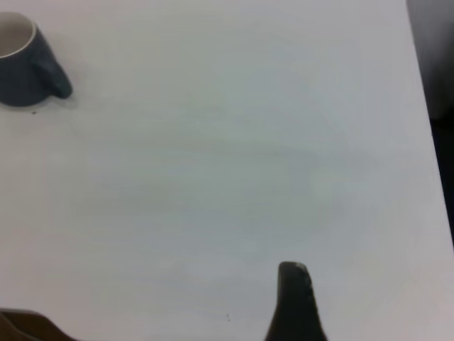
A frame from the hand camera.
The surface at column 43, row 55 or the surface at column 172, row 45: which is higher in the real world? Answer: the surface at column 43, row 55
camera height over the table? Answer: ~18.1 in
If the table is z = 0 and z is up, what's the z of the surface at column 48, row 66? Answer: ~2.2 in
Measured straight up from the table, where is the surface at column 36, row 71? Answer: ~2.1 in
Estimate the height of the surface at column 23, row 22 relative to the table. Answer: ~2.8 in
